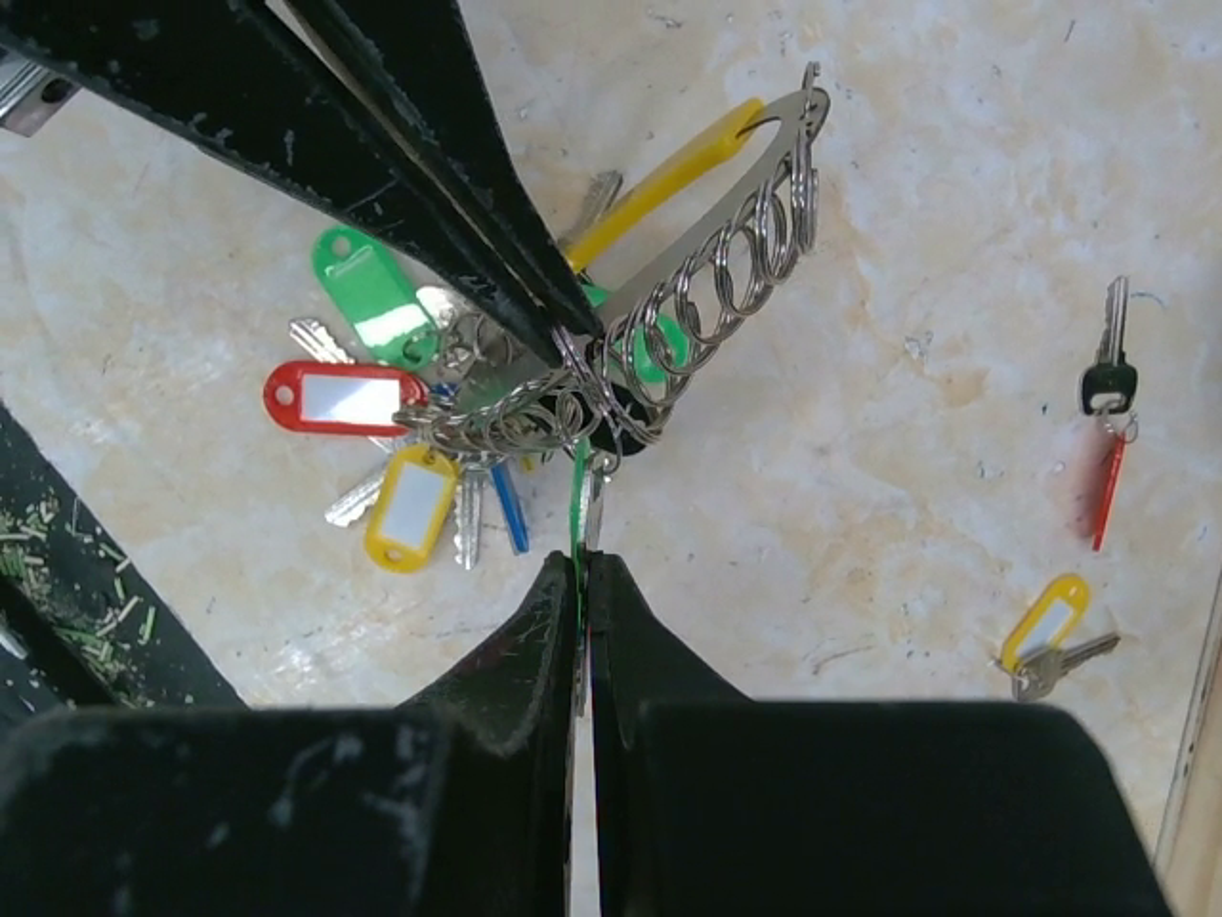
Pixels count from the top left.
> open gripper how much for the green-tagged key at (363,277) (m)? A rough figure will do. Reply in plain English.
The green-tagged key at (363,277) measures 0.02m across.
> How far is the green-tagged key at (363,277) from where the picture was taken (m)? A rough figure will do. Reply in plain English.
Along the camera's viewing axis, the green-tagged key at (363,277) is 0.23m out.
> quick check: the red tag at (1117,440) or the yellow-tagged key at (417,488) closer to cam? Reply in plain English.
Of the red tag at (1117,440) and the yellow-tagged key at (417,488), the shallower in depth is the yellow-tagged key.
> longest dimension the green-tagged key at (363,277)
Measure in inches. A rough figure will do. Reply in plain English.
Based on the photo, the length of the green-tagged key at (363,277) is estimated at 2in.
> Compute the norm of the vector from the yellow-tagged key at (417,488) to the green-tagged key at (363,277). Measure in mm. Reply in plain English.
The segment joining the yellow-tagged key at (417,488) and the green-tagged key at (363,277) has a length of 67mm.
